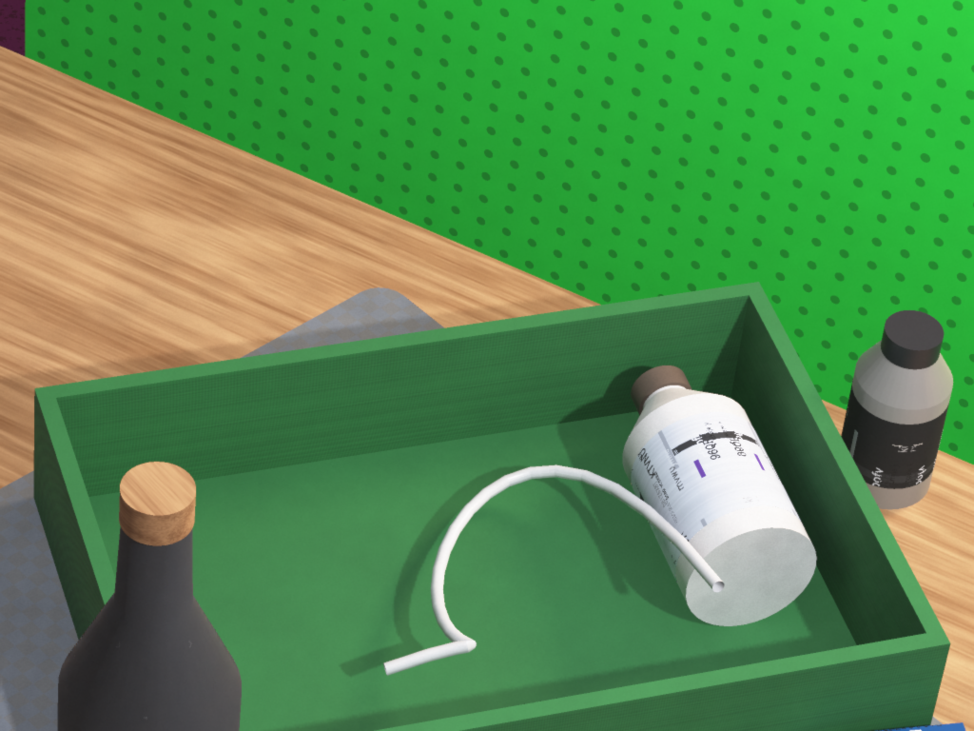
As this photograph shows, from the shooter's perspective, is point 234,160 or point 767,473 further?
point 234,160

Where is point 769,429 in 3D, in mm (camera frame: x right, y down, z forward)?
(145, 33, 1971)

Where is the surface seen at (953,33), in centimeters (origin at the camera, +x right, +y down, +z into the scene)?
(26.2, -18.6, 215.7)

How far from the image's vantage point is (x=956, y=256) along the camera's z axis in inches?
88.61

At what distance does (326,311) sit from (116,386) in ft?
0.640

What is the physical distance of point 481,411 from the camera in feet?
6.460

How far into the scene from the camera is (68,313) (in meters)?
2.027

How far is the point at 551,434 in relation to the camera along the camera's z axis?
198.6 centimetres

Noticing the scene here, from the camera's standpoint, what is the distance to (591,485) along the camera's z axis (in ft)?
6.434

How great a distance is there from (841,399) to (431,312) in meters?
0.401

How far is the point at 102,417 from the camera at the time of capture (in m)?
1.889

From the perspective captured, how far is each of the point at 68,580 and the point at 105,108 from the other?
1.261 ft

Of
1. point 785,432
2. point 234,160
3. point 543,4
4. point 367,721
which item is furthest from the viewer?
point 543,4

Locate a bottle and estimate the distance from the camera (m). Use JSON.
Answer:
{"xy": [715, 500], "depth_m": 1.868}

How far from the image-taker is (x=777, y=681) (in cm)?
178.1

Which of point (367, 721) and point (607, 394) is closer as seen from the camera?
point (367, 721)

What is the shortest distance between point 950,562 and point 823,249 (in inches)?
15.41

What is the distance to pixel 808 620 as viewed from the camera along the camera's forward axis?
74.99 inches
